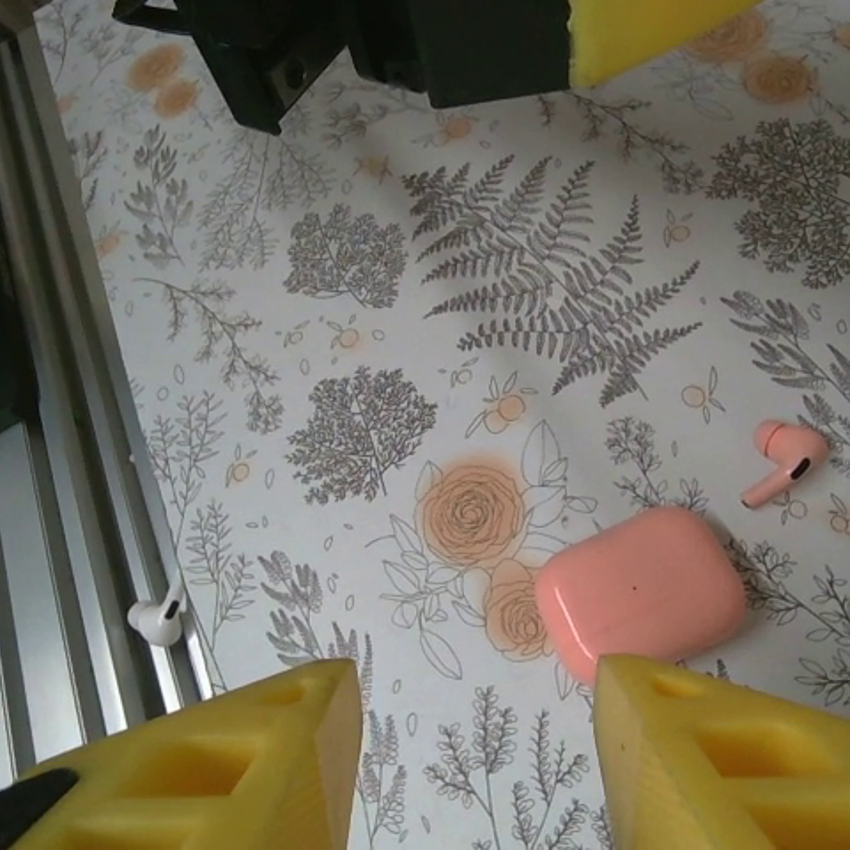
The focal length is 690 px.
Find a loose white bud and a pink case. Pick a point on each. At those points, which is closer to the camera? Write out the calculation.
Loose white bud: pixel (160, 620), depth ≈ 26.6 cm
Pink case: pixel (641, 594), depth ≈ 20.6 cm
Compare the depths: 20.6 < 26.6
Closer to the camera: pink case
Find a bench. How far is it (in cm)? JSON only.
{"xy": [482, 285], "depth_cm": 29.2}
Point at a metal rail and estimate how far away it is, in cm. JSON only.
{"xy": [4, 533], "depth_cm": 30.4}
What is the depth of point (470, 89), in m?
0.130
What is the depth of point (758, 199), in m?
0.276
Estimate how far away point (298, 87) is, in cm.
14.1
